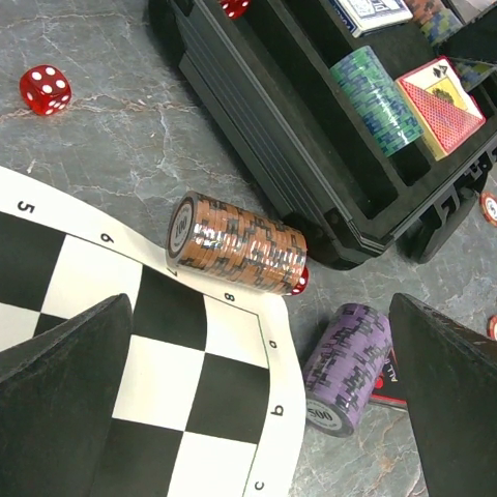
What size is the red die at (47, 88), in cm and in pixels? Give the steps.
Physical span ≈ 2.3 cm
Edges: (26, 103), (64, 77)
Span in pixels = √((64 - 26)² + (103 - 77)²) = 46 px
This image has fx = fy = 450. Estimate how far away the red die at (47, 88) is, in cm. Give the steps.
Distance from the camera = focal length × physical span / span in pixels = 450 × 2.3 / 46 = 22.5 cm
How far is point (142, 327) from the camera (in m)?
0.205
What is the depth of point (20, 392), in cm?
8.0
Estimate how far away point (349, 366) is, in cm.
24.3
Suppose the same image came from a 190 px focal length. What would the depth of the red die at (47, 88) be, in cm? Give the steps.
Distance from the camera = focal length × physical span / span in pixels = 190 × 2.3 / 46 = 9.5 cm
